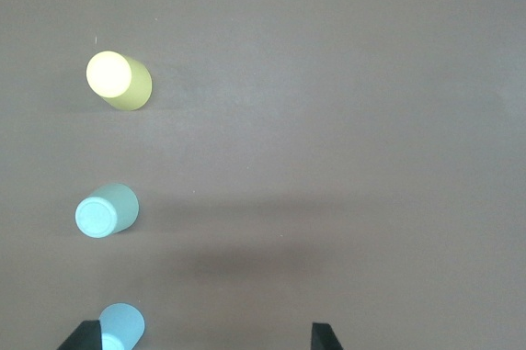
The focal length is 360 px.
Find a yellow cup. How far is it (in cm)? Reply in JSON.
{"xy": [118, 78], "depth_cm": 44.2}
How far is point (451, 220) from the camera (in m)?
0.569
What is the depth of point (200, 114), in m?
0.534
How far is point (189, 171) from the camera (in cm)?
54.8
